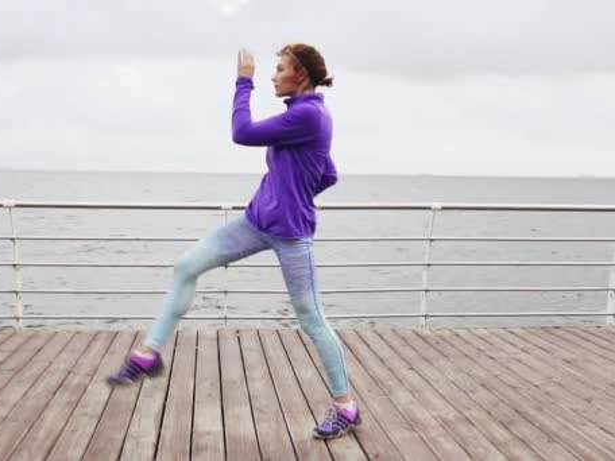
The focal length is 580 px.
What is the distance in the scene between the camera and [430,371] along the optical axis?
3455 mm

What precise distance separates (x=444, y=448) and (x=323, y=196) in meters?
65.8

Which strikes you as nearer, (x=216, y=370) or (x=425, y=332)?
(x=216, y=370)

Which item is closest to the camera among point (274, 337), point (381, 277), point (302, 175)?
point (302, 175)

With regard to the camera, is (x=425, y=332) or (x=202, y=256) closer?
(x=202, y=256)

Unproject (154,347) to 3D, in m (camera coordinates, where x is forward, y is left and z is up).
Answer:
(2.45, 0.65, -0.50)

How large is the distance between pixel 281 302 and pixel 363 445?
1366 centimetres

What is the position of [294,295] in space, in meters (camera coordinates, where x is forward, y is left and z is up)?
(2.39, 0.05, -0.27)

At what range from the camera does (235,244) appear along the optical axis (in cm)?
240

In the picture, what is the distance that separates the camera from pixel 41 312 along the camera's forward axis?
14.3 metres

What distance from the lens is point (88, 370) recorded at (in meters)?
3.28

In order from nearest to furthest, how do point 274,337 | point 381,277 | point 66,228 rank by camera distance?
1. point 274,337
2. point 381,277
3. point 66,228

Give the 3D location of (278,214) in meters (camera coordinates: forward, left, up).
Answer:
(2.25, 0.11, 0.06)

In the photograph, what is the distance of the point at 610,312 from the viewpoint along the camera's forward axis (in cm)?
478

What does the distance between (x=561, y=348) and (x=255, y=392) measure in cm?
232

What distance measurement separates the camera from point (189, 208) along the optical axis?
162 inches

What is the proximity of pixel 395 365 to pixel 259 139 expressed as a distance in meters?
1.96

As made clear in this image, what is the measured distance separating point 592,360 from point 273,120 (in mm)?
2904

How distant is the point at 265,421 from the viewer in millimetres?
2643

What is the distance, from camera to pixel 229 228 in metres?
2.43

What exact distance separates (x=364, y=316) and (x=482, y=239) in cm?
109

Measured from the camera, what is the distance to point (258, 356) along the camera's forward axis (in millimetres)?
3613

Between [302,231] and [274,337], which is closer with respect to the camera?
[302,231]
